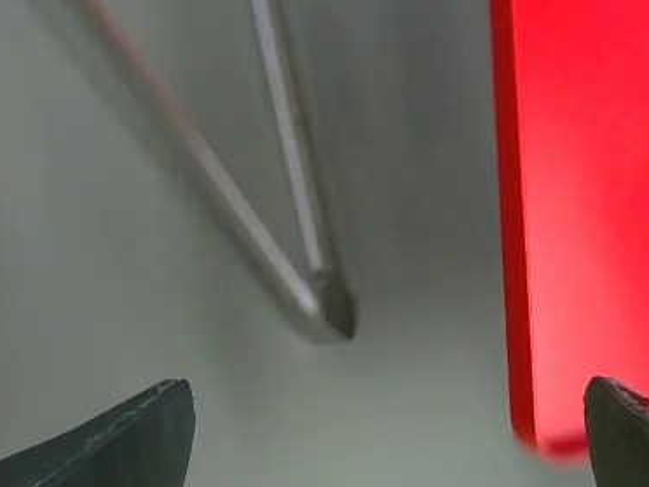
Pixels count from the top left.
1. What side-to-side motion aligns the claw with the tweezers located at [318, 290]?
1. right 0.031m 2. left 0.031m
2
